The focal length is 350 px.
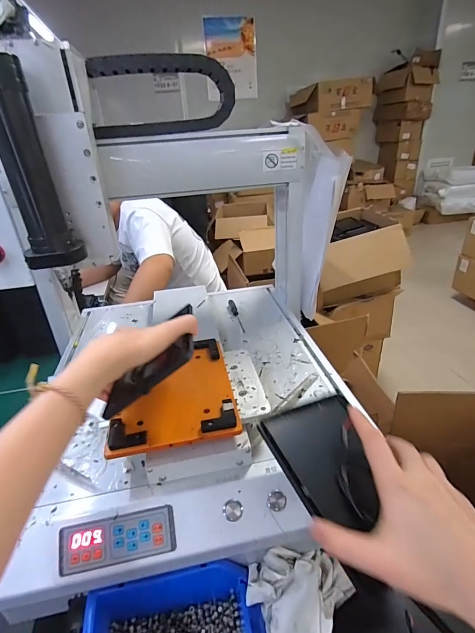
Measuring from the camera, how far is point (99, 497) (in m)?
0.390

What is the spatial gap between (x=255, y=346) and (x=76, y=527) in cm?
37.8

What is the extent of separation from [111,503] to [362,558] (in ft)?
0.865

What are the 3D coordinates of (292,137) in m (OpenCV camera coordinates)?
(0.099, -0.324, 0.634)

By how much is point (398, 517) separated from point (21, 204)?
1.777 ft

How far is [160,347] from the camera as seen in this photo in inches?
13.43

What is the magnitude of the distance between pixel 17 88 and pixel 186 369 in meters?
0.409

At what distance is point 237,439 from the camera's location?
40.7 centimetres

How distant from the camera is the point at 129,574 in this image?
361mm

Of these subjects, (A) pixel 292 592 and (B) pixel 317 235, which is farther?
(B) pixel 317 235

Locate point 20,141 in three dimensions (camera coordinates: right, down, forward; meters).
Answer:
(-0.272, -0.219, 0.439)

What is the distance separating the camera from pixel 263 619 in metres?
0.381

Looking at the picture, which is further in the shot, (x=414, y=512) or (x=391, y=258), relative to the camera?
(x=391, y=258)

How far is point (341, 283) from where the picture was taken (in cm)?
159.5

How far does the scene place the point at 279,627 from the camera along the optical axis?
0.358m

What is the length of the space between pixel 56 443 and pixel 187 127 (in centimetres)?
57.5

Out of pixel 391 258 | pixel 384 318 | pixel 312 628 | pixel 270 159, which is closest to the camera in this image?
pixel 312 628

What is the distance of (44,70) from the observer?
46.5 cm

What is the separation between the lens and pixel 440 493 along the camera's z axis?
26.1 cm

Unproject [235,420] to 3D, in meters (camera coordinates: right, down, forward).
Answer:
(-0.003, 0.121, 0.407)

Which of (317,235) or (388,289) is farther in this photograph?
(388,289)

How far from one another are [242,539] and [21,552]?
0.737 feet

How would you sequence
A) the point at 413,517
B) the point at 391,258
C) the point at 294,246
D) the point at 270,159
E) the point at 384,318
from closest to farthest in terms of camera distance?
1. the point at 413,517
2. the point at 270,159
3. the point at 294,246
4. the point at 391,258
5. the point at 384,318
